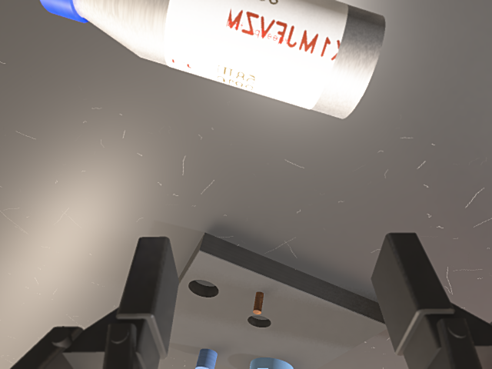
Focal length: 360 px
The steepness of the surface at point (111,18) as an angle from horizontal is 20 degrees.
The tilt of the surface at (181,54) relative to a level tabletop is 20 degrees.
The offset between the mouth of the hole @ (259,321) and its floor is 8 mm.
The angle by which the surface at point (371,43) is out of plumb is 43 degrees.
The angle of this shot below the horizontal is 47 degrees.
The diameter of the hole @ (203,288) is 26 mm.
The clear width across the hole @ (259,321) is 21 mm.
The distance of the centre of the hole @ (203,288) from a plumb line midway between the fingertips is 173 mm.
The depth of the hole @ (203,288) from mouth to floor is 11 mm.
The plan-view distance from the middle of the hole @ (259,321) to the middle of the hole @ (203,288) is 63 mm.
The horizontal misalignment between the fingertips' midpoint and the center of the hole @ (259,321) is 203 mm.
